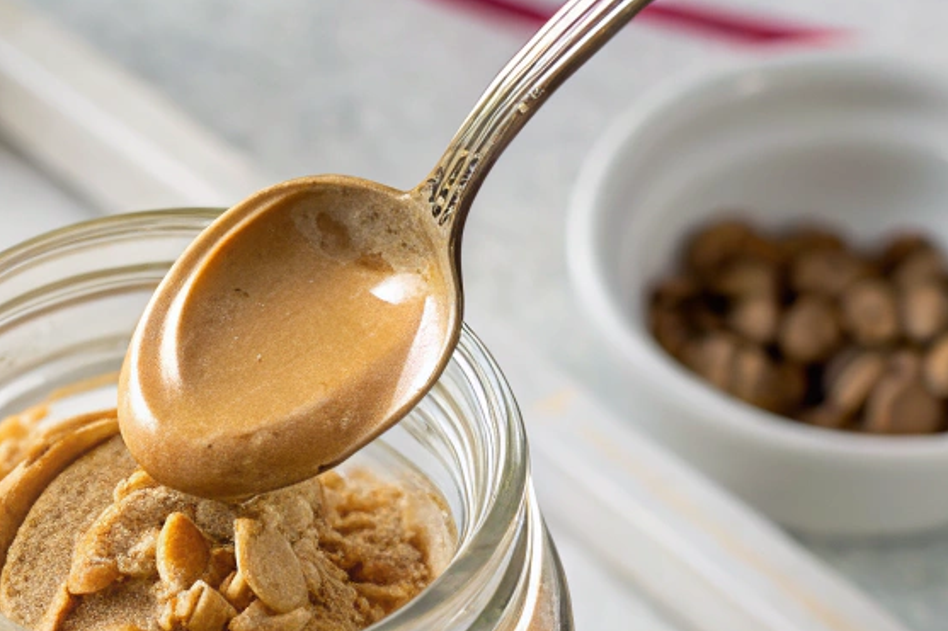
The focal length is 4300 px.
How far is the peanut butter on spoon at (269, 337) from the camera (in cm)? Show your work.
Edges: (132, 337), (458, 337)
True size across the line of sight ≈ 4.0 cm
Size in pixels = 458 - 132 = 326 px
Depth = focal length · true size / size in pixels = 4300 · 4.0 / 326 = 52.8 cm
